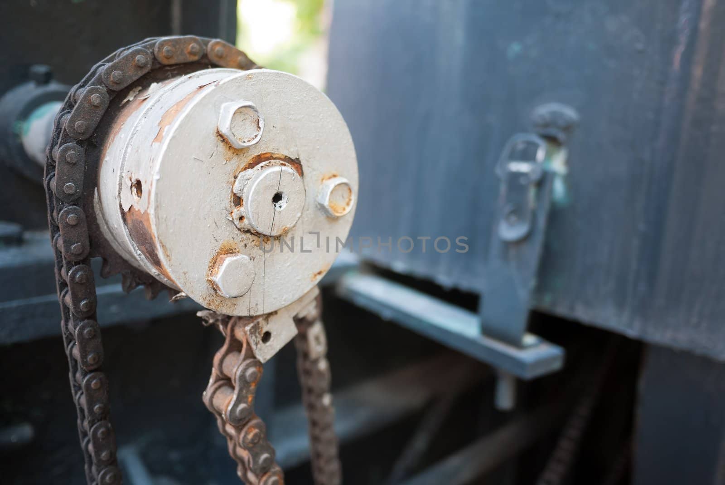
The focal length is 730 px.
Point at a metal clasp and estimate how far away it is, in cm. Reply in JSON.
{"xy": [519, 184], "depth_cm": 59.0}
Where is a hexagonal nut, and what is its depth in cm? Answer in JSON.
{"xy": [241, 123], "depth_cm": 34.0}
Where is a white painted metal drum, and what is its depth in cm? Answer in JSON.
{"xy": [228, 187], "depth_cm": 34.9}
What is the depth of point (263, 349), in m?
0.39
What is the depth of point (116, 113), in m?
0.38
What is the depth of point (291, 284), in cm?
38.1
